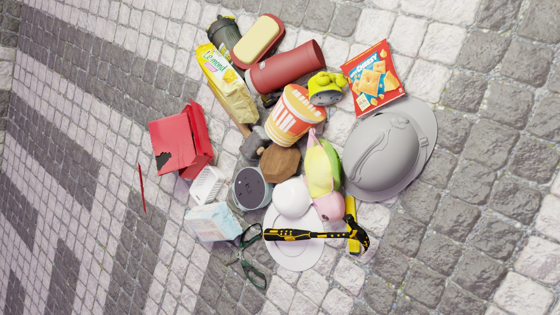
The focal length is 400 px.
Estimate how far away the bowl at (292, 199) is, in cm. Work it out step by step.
Edge pixels: (284, 180), (300, 217)
Physical size across the view ≈ 10.5 cm
Size in the image = √((300 − 284)² + (217 − 180)²) = 40 px
Depth = focal length × physical size ÷ size in the image = 400 × 10.5 ÷ 40 = 105.0 cm
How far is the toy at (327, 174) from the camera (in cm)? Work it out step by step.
Edge pixels: (314, 127), (324, 221)
Physical size across the view ≈ 22.8 cm
Size in the image = √((324 − 314)² + (221 − 127)²) = 95 px
Depth = focal length × physical size ÷ size in the image = 400 × 22.8 ÷ 95 = 96.0 cm
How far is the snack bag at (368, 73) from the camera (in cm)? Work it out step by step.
Edge pixels: (362, 52), (381, 106)
Physical size across the view ≈ 13.3 cm
Size in the image = √((381 − 362)² + (106 − 52)²) = 57 px
Depth = focal length × physical size ÷ size in the image = 400 × 13.3 ÷ 57 = 93.3 cm
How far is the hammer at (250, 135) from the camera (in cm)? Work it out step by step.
Edge pixels: (208, 82), (257, 161)
Physical size across the view ≈ 27.9 cm
Size in the image = √((257 − 208)² + (161 − 82)²) = 93 px
Depth = focal length × physical size ÷ size in the image = 400 × 27.9 ÷ 93 = 120.0 cm
